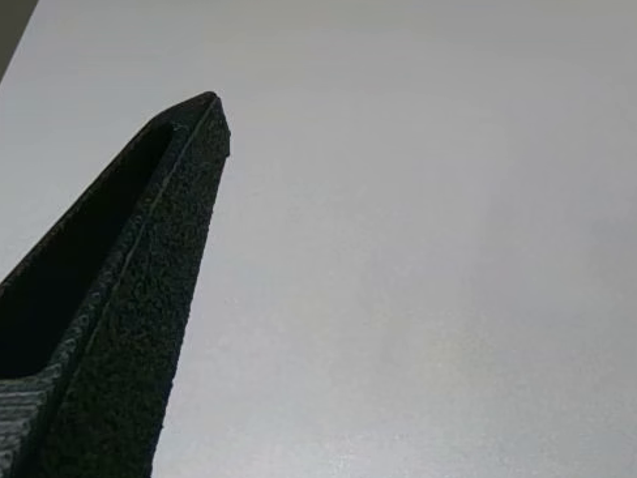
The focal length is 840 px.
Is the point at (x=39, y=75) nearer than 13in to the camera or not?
Nope
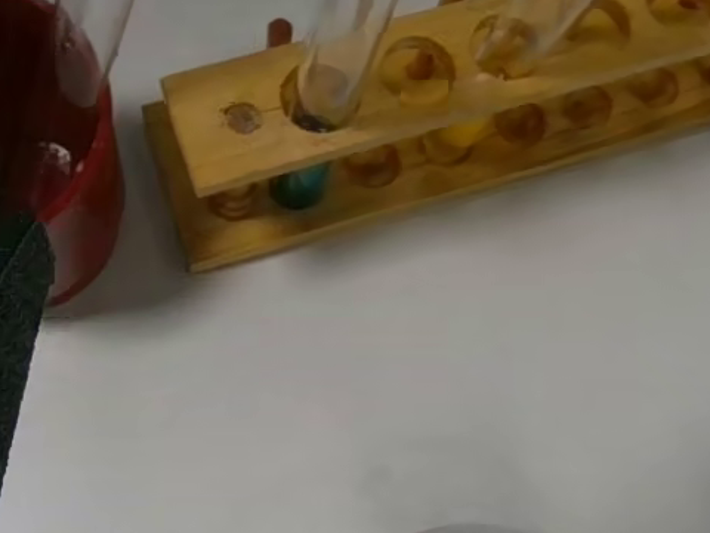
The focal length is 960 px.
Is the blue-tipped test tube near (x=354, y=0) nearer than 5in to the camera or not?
Nope
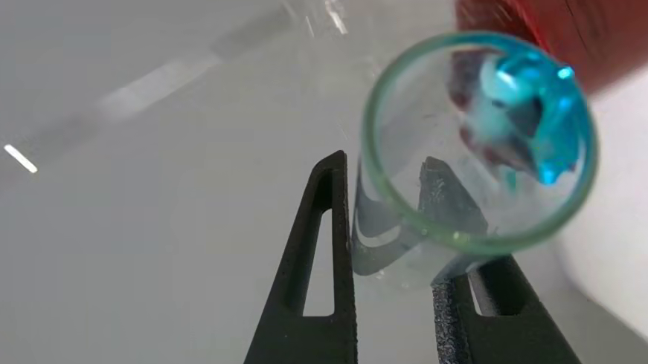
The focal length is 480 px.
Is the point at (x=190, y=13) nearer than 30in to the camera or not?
Yep
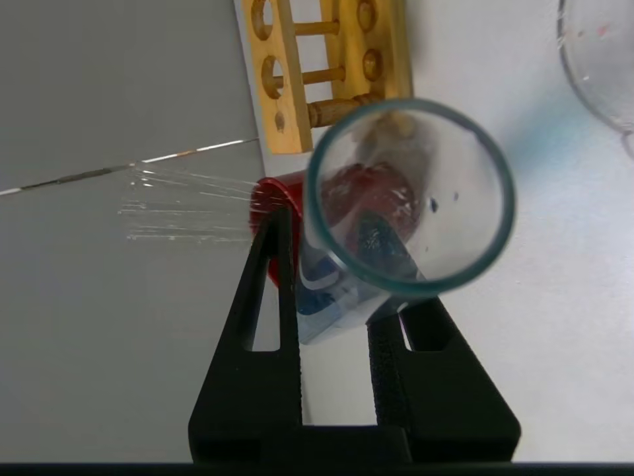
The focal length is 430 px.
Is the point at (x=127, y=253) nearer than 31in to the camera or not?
Yep
